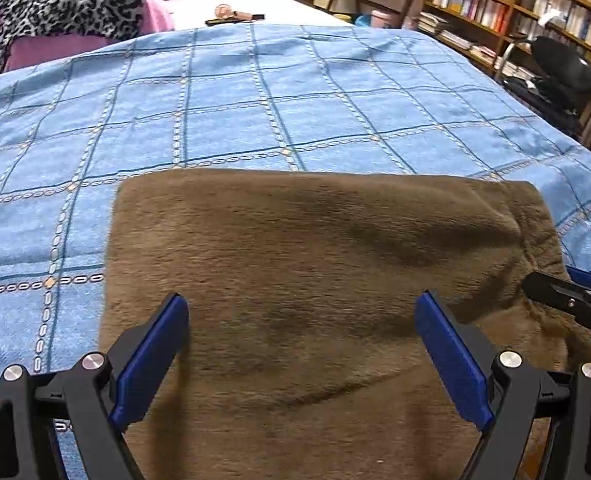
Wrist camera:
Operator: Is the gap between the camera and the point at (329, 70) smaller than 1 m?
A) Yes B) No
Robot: A
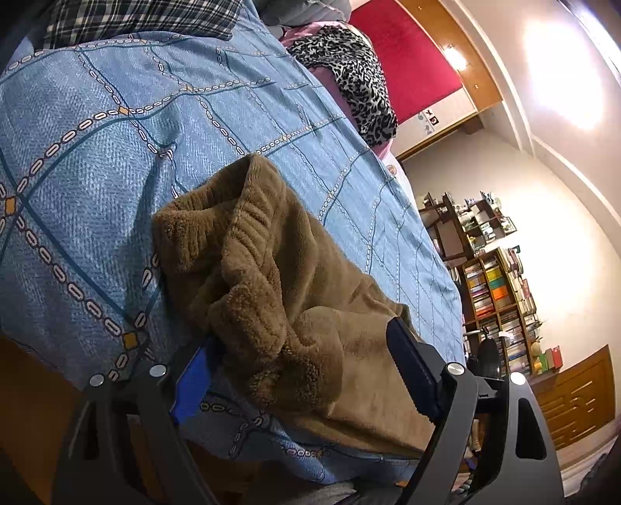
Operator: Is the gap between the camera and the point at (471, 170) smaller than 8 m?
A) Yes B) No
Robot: A
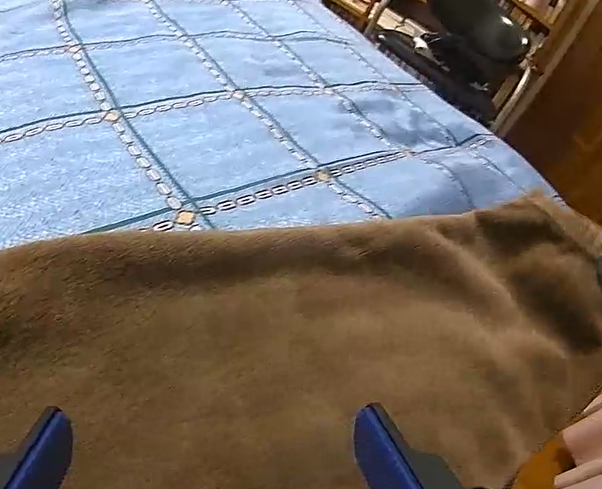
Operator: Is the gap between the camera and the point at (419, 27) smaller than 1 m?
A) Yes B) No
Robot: B
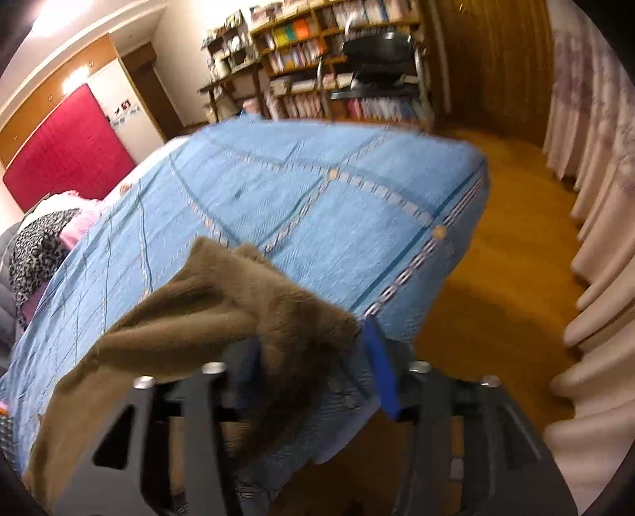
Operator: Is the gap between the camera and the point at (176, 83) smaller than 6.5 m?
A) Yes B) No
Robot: A
